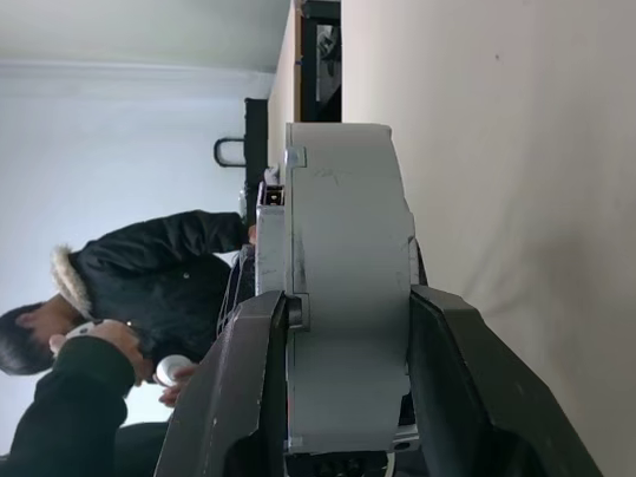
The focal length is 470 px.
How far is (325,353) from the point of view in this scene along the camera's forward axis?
0.308 ft

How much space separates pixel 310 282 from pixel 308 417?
0.03m

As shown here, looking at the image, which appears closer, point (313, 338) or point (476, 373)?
point (476, 373)

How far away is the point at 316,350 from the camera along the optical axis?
3.69 inches

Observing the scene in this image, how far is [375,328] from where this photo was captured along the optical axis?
9.3 cm

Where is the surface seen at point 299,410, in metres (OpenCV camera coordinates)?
(-0.004, 0.037, 0.100)

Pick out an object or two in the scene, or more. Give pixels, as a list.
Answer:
- dark hooded jacket [143, 288]

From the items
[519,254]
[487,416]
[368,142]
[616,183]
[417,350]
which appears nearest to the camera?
[487,416]

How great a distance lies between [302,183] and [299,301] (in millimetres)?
27

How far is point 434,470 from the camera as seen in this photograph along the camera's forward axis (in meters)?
0.08

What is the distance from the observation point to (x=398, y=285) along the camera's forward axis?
9.4cm

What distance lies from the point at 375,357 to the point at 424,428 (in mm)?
17

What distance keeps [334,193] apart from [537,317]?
0.17 m

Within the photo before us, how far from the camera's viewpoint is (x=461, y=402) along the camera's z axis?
0.222ft

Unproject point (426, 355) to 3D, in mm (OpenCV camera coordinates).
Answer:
(19, 21, 83)

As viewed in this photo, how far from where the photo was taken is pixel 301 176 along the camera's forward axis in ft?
0.34

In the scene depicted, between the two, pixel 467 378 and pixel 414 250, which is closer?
pixel 467 378

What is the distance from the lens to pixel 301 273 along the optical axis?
93mm
